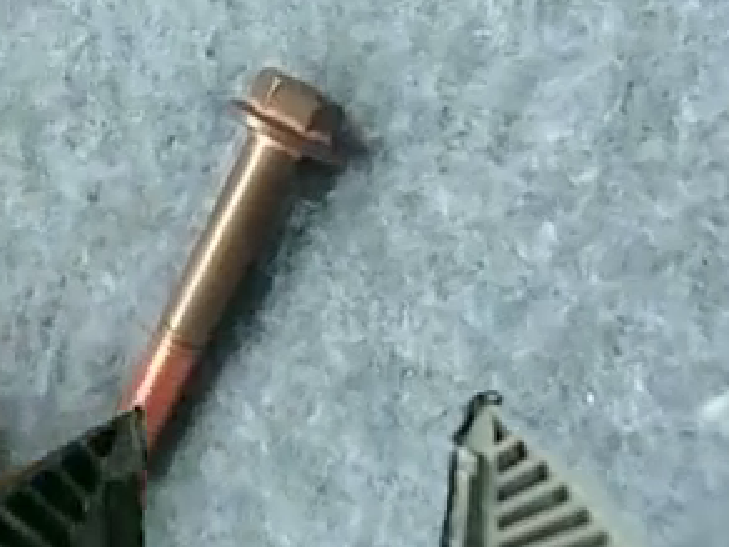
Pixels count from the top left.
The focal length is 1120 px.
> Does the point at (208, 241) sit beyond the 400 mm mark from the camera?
Nope.
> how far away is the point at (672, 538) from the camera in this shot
17.8 cm, roughly.
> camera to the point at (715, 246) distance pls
17.8 cm, roughly.
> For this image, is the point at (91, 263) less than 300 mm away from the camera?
Yep.
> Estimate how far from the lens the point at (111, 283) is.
20.0 cm or so.
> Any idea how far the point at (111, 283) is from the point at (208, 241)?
That's roughly 2.5 cm.
